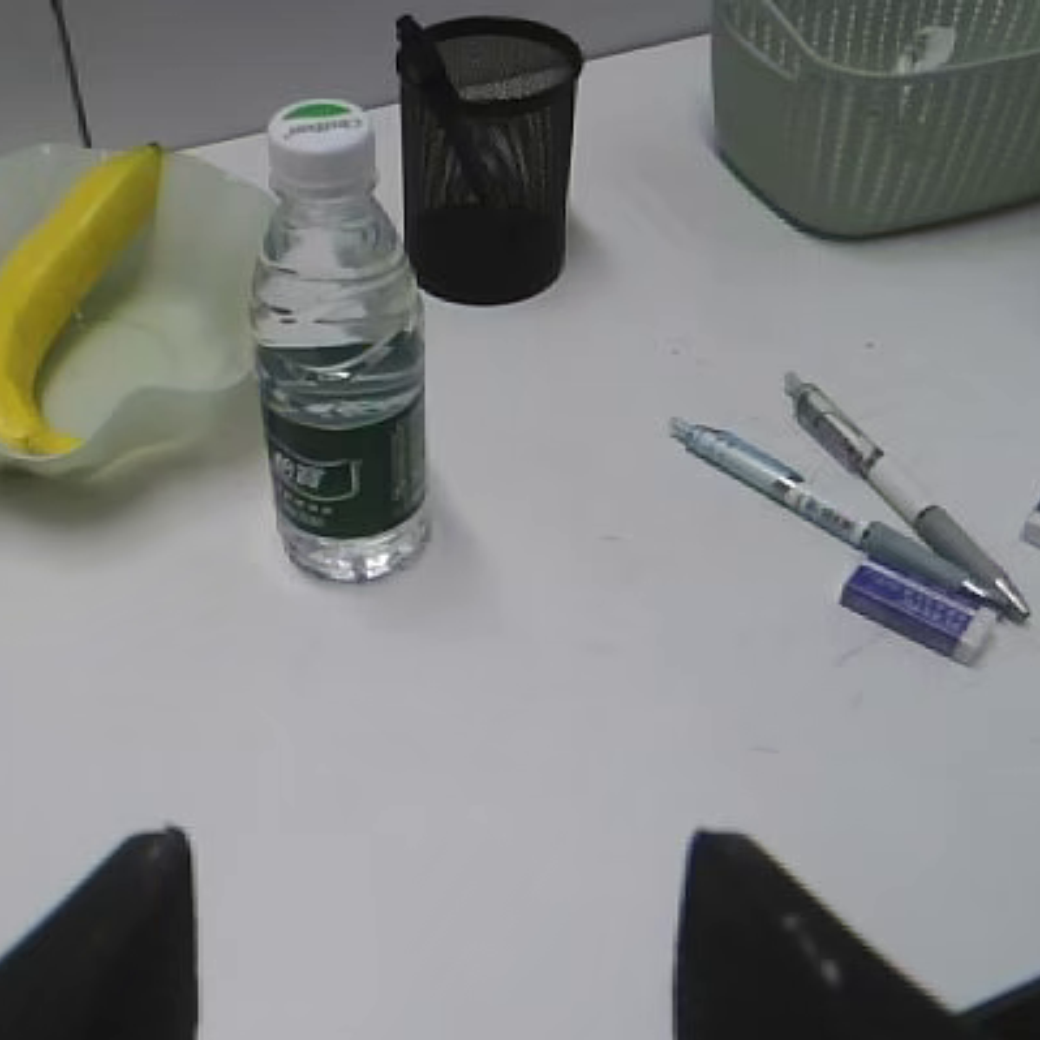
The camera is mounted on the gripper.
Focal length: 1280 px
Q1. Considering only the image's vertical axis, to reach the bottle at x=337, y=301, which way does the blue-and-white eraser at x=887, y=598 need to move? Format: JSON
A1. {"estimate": "up"}

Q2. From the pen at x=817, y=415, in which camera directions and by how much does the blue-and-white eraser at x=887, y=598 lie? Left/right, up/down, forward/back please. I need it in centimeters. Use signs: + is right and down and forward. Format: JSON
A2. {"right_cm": 0.1, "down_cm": 7.4, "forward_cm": -7.4}

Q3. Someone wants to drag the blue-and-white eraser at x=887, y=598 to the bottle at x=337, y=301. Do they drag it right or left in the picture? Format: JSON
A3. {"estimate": "left"}

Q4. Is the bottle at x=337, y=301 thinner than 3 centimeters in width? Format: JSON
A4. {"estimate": false}

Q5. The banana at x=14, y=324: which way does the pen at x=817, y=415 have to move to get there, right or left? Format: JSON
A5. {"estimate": "left"}

